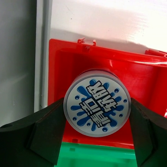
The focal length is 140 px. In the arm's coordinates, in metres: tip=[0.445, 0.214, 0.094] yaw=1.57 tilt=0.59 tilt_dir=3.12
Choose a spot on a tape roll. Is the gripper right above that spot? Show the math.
Tape roll: at (96, 106)
Going straight down, the gripper lands at: (97, 100)
Gap right in the picture ≈ 0.000 m
Gap up in the picture ≈ 0.003 m
Picture right, in the arm's axes = (cos(yaw), sin(yaw)) = (cos(1.57), sin(1.57)) = (0.001, 1.000)
Picture up, in the arm's axes = (-sin(yaw), cos(yaw)) = (-1.000, 0.001)
Move = gap right × picture right + gap up × picture up = 0.000 × (0.001, 1.000) + 0.003 × (-1.000, 0.001) = (-0.003, 0.000) m
Goal = tip + move = (0.445, 0.214) + (-0.003, 0.000) = (0.442, 0.214) m
Distance to move = √((-0.003)² + 0.000²) = 0.003 m
Lined up (within 0.02 m)? 0.003 < 0.02, so yes
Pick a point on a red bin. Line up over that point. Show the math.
Red bin: at (154, 80)
Going straight down, the gripper lands at: (97, 100)
Gap right in the picture ≈ 0.092 m
Gap up in the picture ≈ 0.001 m
Picture right, in the arm's axes = (cos(yaw), sin(yaw)) = (cos(1.57), sin(1.57)) = (0.001, 1.000)
Picture up, in the arm's axes = (-sin(yaw), cos(yaw)) = (-1.000, 0.001)
Move = gap right × picture right + gap up × picture up = 0.092 × (0.001, 1.000) + 0.001 × (-1.000, 0.001) = (-0.001, 0.092) m
Goal = tip + move = (0.445, 0.214) + (-0.001, 0.092) = (0.444, 0.306) m
Distance to move = √((-0.001)² + 0.092²) = 0.092 m
Lined up already (within 0.02 m)? 0.092 ≥ 0.02, so no
